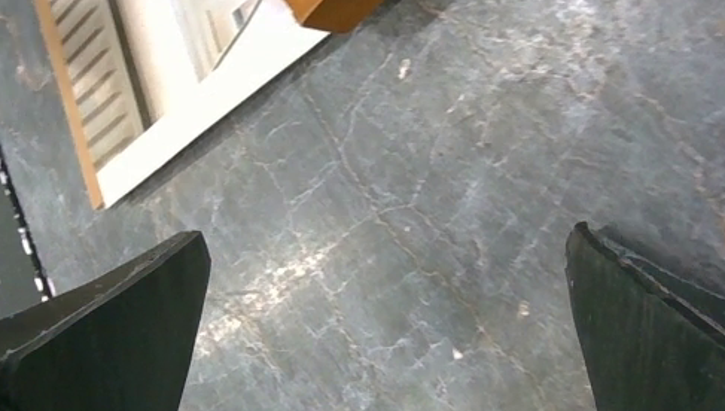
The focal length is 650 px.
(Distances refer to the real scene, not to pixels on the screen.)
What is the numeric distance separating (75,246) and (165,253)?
19.9 cm

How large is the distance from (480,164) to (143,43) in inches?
6.02

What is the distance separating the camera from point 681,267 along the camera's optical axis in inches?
5.43

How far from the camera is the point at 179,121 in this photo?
24.1 centimetres

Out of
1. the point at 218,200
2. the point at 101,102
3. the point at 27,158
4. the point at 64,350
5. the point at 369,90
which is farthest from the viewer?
the point at 27,158

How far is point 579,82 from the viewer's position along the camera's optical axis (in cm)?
14.8

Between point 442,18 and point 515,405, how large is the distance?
0.103 meters

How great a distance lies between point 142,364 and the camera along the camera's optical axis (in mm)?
113

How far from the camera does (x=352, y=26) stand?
0.176 meters

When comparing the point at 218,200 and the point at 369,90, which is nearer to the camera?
the point at 369,90

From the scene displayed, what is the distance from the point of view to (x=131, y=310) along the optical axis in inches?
4.28

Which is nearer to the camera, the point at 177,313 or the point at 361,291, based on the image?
the point at 177,313

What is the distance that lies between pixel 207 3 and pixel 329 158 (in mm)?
75

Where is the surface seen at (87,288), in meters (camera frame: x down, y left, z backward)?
(0.013, 0.044, -0.107)

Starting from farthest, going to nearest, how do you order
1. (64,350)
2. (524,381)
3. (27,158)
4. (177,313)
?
(27,158) → (524,381) → (177,313) → (64,350)

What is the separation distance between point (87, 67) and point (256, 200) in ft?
0.390

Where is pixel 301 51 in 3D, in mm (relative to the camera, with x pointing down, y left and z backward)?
(-48, 19, -198)

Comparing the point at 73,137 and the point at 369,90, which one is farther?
the point at 73,137

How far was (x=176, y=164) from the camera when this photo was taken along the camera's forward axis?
0.819 feet

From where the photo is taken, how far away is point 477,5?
16.3 centimetres

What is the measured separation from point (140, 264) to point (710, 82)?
12.0 cm

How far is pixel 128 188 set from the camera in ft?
0.886

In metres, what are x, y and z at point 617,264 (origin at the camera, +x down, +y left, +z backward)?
(0.011, -0.046, -0.116)
